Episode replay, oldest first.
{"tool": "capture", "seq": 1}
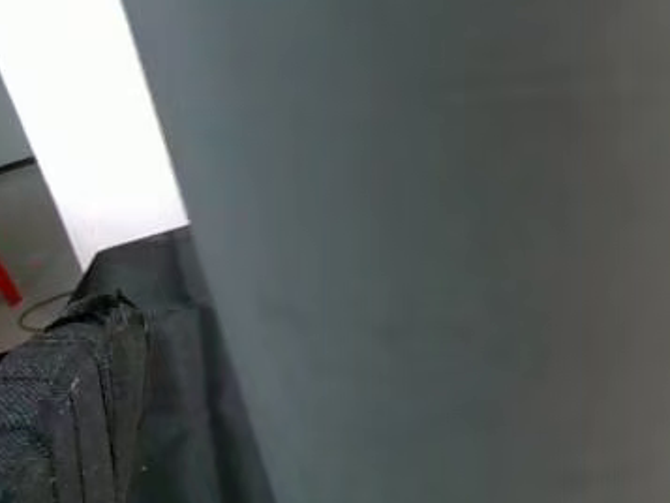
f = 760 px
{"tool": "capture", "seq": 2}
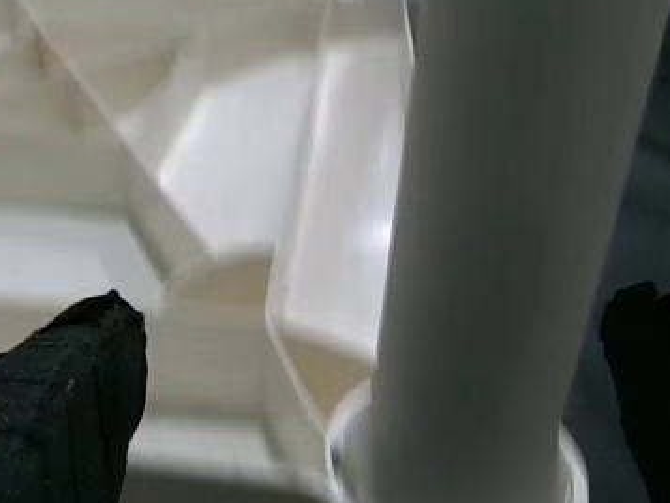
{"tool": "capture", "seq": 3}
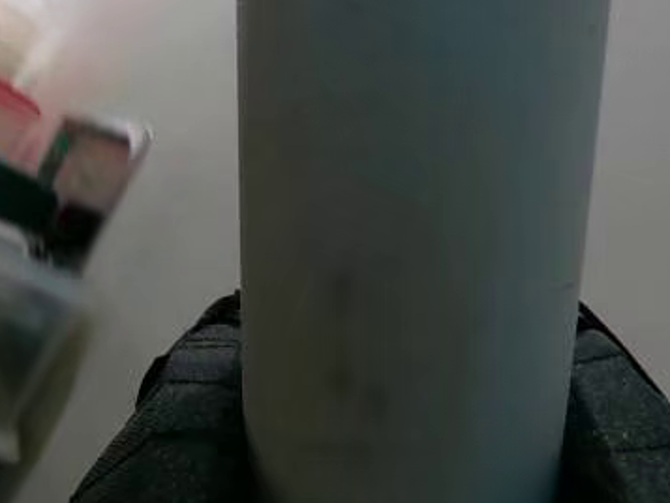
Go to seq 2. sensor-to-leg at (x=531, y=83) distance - 103 mm.
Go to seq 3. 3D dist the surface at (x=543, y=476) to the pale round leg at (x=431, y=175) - 29 mm.
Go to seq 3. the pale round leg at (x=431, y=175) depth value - 57 mm.
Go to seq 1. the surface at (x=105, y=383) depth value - 85 mm.
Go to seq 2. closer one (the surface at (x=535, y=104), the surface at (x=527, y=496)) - The surface at (x=535, y=104).
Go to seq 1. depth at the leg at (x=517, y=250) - 44 mm.
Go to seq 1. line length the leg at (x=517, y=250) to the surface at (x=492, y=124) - 7 mm.
